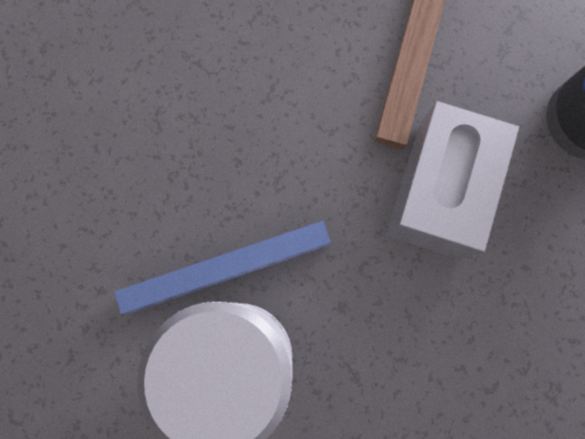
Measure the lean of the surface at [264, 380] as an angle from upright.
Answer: 90 degrees
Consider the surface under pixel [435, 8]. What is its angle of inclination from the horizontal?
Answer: 0 degrees
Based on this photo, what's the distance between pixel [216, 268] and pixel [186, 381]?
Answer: 117 millimetres
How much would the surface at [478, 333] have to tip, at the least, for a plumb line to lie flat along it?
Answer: 90 degrees
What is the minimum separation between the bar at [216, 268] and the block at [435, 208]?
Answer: 37 millimetres
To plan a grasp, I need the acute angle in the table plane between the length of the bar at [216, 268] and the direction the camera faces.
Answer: 71 degrees
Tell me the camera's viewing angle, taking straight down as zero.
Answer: 9 degrees
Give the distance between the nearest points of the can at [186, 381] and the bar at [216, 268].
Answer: 15 millimetres
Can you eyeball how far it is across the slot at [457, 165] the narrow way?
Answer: 18 millimetres
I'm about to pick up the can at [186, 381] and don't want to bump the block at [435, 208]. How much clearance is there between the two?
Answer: 88 millimetres
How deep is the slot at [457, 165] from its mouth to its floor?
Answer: 9 millimetres
